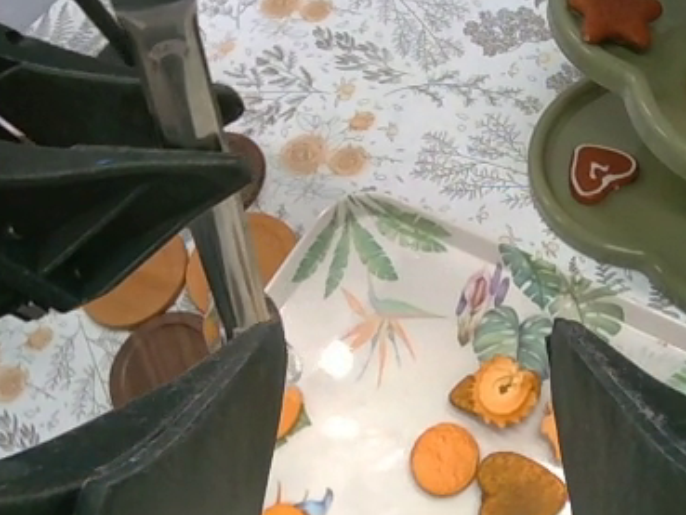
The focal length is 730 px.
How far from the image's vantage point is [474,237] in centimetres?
50.1

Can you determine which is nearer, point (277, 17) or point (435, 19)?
point (435, 19)

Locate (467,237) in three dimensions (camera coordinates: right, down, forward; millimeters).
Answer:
(88, -14, 505)

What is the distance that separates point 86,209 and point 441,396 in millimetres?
276

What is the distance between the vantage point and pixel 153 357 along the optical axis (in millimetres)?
546

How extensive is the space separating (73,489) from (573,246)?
1.510 feet

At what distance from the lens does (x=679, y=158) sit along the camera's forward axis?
0.339m

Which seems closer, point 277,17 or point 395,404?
point 395,404

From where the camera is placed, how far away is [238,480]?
4.54 inches

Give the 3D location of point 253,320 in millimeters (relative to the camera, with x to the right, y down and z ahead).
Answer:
(-41, 29, 347)

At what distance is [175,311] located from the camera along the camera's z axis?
561 mm

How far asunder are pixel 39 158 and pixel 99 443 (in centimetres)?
17.7

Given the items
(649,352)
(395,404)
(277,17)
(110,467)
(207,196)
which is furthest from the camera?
(277,17)

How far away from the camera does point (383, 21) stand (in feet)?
2.101

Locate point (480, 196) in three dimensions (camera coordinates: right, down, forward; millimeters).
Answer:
(102, -45, 533)

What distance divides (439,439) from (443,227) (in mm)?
150

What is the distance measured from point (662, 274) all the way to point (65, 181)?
1.197ft

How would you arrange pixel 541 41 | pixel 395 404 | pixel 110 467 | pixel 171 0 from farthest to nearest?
pixel 541 41 → pixel 395 404 → pixel 171 0 → pixel 110 467

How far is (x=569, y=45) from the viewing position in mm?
383

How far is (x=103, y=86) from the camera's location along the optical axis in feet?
0.896

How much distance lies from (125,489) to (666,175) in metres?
0.491

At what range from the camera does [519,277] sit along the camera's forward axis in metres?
0.488

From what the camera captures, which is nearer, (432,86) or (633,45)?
(633,45)
